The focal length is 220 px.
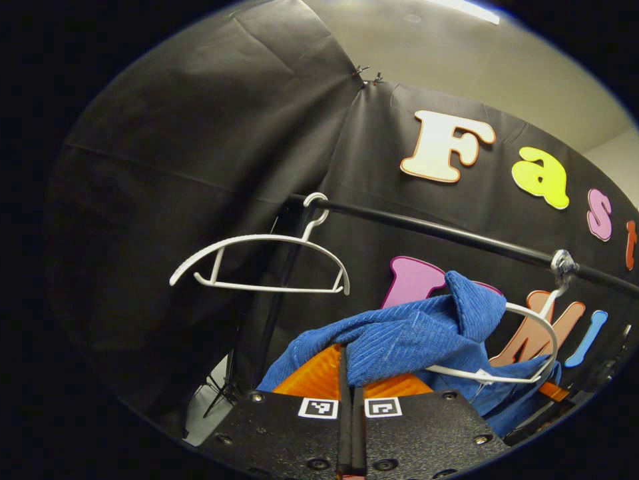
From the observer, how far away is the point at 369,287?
0.524m

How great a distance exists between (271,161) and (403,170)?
36.3cm

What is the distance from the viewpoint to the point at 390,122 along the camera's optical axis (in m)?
0.608

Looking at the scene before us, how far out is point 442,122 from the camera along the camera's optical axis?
1.689 feet

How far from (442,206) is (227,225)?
1.725 feet

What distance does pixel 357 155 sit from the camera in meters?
0.627

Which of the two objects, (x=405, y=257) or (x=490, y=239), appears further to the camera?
(x=405, y=257)

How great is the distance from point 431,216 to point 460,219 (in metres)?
0.079

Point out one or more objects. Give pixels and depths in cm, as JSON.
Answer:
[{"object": "rail", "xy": [458, 237], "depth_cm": 20.3}]

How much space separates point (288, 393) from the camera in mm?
74

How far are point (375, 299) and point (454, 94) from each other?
930mm

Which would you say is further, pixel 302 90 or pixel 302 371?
pixel 302 90

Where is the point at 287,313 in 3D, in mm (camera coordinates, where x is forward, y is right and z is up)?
(584, -100, -239)

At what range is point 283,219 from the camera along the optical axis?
560mm

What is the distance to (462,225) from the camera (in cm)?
45.1

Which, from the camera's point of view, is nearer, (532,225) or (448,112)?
(532,225)

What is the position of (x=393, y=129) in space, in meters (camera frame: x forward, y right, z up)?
(0.596, 0.234, 0.429)

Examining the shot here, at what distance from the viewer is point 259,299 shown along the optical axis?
0.599 meters
